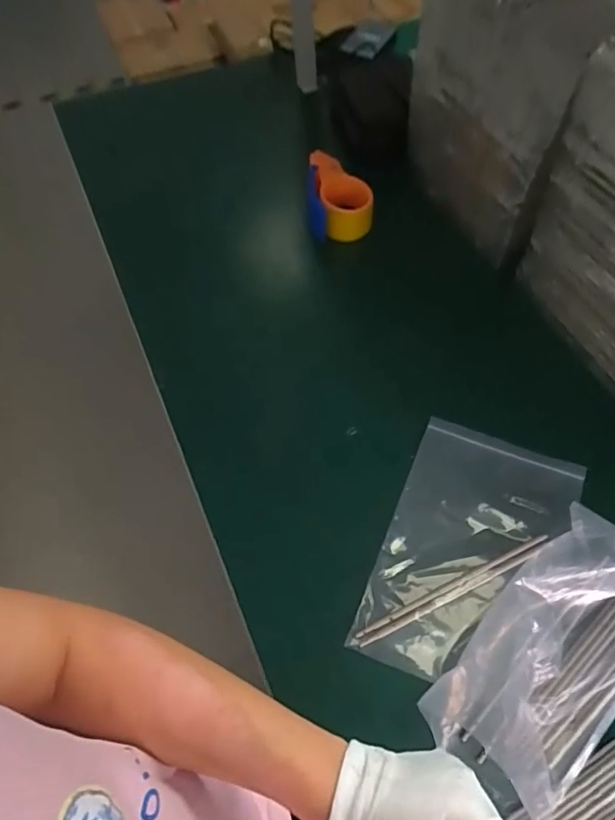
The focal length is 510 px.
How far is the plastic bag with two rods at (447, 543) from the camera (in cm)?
57.8
